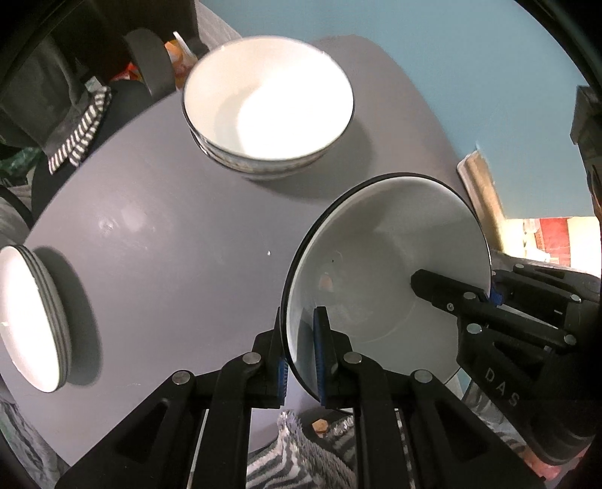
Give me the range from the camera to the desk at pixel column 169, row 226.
17.2 cm.
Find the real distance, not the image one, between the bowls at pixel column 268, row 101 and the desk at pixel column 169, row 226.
13.2 cm.
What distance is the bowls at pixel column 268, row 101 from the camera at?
16.0 cm.
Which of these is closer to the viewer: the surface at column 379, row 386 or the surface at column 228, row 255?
The surface at column 379, row 386.
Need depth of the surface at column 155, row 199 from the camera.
16.8 cm.
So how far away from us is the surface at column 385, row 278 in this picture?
14.1 cm.
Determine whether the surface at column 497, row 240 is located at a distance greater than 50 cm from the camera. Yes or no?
No.
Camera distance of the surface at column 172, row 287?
17.3 cm.
